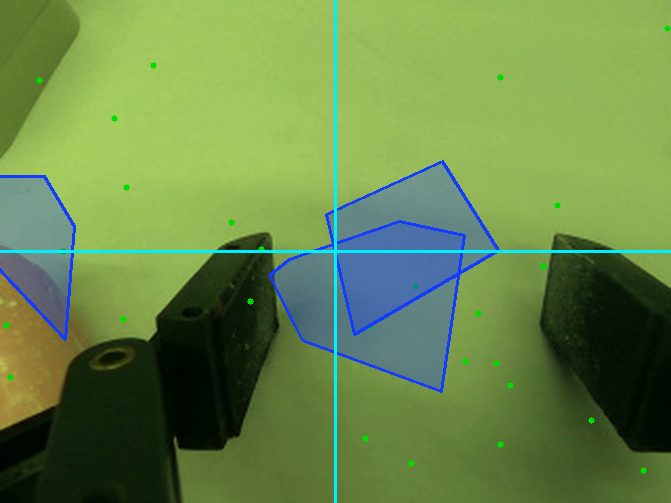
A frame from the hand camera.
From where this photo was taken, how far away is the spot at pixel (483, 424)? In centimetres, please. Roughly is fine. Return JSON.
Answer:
{"estimate_cm": 9}
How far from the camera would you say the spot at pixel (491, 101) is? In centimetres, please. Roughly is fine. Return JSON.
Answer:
{"estimate_cm": 14}
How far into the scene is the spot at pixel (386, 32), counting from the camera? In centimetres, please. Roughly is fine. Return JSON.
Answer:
{"estimate_cm": 15}
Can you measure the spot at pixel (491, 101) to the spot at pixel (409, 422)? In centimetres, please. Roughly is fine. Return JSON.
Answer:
{"estimate_cm": 10}
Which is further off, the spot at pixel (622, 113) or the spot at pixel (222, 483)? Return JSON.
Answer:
{"estimate": "spot at pixel (622, 113)"}
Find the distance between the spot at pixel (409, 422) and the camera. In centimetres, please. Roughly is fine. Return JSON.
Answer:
{"estimate_cm": 10}
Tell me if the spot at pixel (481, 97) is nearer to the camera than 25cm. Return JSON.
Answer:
{"estimate": true}
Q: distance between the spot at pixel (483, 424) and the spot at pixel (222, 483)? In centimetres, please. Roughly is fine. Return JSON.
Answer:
{"estimate_cm": 5}
